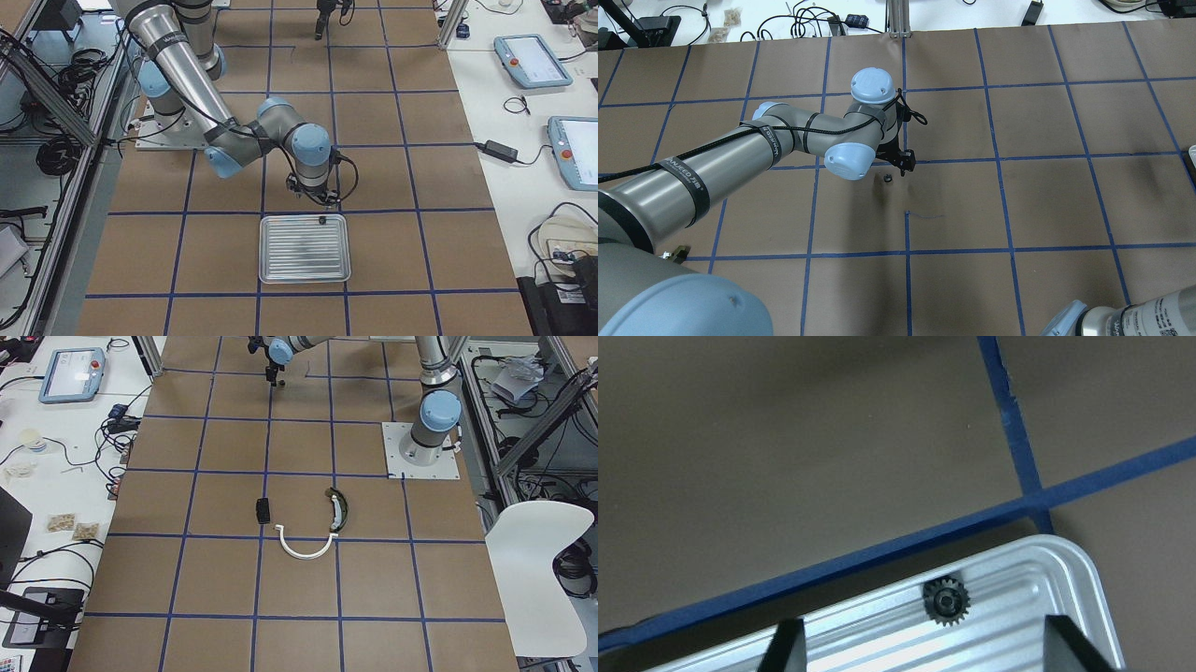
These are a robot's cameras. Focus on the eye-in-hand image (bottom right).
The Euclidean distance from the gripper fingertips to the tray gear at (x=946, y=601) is 62 millimeters.
